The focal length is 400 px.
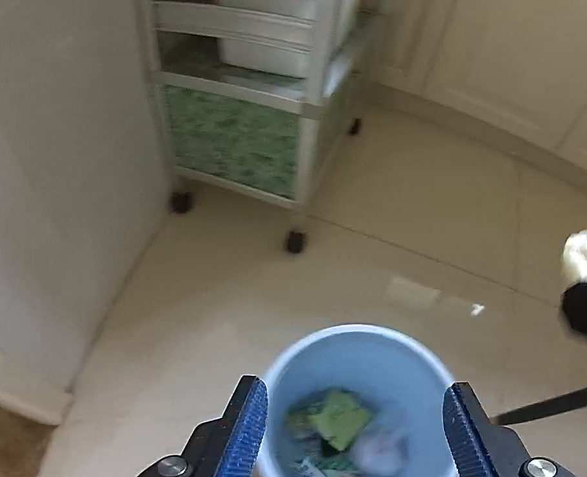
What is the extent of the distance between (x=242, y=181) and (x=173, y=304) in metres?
0.307

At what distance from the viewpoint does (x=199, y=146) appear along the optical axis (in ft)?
2.862

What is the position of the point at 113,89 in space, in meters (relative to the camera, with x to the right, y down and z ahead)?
(-0.310, -0.254, 0.617)

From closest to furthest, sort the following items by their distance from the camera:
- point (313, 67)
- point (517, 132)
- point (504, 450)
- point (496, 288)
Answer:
point (504, 450), point (313, 67), point (496, 288), point (517, 132)

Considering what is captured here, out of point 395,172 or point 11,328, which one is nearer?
point 11,328

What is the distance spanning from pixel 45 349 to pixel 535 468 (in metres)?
0.780

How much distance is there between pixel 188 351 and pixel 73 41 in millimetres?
595

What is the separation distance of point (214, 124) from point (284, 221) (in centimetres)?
28.5

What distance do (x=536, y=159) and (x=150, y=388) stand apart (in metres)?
1.246

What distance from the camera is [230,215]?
96.3 cm

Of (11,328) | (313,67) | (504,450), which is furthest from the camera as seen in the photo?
(313,67)

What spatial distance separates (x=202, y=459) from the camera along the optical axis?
7.9 cm

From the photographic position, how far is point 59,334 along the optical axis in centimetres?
67.1

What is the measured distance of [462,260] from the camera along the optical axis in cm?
92.2

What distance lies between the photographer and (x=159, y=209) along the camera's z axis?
2.986ft

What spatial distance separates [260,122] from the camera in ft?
2.526

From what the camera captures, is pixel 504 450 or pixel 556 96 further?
pixel 556 96

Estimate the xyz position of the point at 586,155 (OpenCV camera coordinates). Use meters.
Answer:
(0.910, -0.296, 1.046)

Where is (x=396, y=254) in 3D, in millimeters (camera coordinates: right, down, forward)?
(235, 35, 926)

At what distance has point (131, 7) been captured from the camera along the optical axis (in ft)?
1.822

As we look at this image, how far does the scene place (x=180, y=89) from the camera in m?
0.756

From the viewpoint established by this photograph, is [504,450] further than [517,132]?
No

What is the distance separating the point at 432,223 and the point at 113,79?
0.783 metres
